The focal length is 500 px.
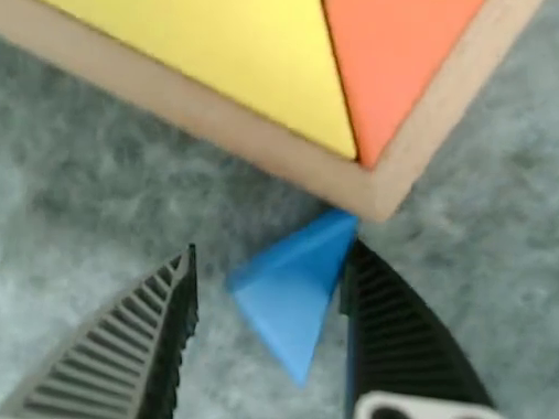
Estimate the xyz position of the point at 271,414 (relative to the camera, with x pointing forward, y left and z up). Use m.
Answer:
(0.141, 0.002, -0.056)

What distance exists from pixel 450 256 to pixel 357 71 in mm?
52

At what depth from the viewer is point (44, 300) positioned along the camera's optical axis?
124mm

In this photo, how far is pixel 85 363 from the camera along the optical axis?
8.5cm

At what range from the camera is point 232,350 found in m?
0.132

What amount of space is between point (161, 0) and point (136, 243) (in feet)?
0.187

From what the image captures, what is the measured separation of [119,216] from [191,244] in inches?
0.71

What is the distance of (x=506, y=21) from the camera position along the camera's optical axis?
93mm

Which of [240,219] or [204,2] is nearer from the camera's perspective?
[204,2]

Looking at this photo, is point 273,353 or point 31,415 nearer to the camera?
point 31,415

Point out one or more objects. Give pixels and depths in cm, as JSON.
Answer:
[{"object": "tray", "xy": [165, 111], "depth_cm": 9.4}, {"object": "triangle", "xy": [291, 291], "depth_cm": 11.5}]

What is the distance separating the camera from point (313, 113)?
0.097m

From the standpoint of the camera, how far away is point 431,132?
100 mm

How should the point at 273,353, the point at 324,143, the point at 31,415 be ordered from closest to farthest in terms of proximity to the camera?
1. the point at 31,415
2. the point at 324,143
3. the point at 273,353

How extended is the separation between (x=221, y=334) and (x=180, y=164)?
0.048 m

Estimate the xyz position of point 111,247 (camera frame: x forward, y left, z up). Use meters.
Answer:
(0.118, 0.040, -0.009)

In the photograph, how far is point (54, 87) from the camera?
0.098 m

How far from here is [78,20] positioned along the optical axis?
8.5 centimetres
